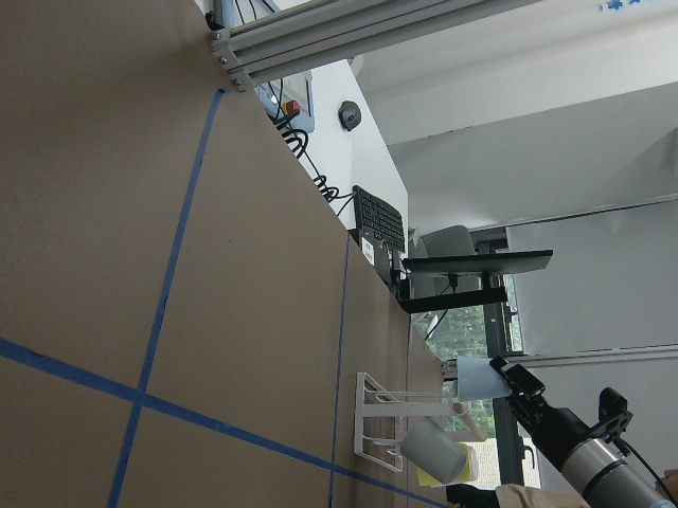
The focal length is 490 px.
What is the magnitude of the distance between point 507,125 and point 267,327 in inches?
82.31

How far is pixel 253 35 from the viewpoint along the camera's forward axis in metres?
0.524

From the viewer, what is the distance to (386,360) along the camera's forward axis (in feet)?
3.306

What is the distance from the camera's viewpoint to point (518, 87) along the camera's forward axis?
7.679 ft

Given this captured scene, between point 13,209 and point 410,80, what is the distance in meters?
2.502

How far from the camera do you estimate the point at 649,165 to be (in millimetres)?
2540

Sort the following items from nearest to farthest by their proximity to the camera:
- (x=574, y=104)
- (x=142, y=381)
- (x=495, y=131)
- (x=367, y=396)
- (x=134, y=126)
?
(x=142, y=381) → (x=134, y=126) → (x=367, y=396) → (x=574, y=104) → (x=495, y=131)

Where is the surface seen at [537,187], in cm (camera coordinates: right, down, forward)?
(110.8, -38.6, 275.6)

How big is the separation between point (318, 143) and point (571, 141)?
179.1 cm

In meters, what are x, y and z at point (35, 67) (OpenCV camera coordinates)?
(-0.211, -0.132, 0.341)

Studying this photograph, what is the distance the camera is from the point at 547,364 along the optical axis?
138.8cm

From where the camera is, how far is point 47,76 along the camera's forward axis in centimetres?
34.9

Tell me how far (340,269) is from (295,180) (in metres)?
0.191

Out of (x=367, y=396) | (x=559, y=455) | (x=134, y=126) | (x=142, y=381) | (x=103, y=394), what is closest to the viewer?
(x=103, y=394)

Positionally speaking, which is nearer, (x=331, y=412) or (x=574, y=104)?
(x=331, y=412)

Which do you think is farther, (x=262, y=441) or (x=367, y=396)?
(x=367, y=396)

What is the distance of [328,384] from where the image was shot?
72.8 centimetres

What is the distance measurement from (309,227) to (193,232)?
0.280m

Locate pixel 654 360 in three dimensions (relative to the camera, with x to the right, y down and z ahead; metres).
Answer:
(0.835, 0.275, 1.302)

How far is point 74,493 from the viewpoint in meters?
0.323

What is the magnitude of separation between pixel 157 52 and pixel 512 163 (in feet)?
7.857

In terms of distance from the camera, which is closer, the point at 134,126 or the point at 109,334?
the point at 109,334

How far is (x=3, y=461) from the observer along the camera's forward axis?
0.284 meters
